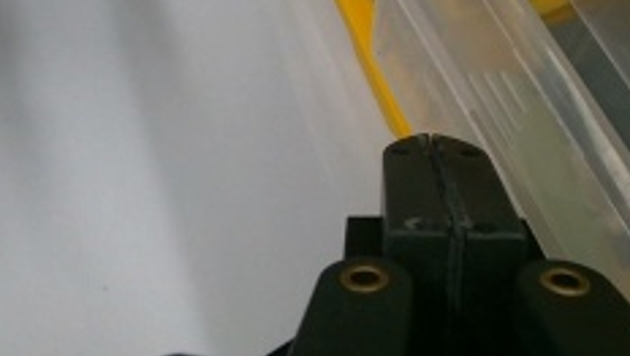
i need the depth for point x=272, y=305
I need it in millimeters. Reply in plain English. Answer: That's 272 millimetres.
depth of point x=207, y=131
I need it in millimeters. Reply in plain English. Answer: The depth is 301 millimetres.
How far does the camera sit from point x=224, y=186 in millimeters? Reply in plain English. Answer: It's 291 millimetres away.
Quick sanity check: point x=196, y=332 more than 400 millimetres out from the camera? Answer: nope
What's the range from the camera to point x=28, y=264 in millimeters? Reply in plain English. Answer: I'd say 284 millimetres.
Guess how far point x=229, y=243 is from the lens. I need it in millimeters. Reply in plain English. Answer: 283 millimetres from the camera.
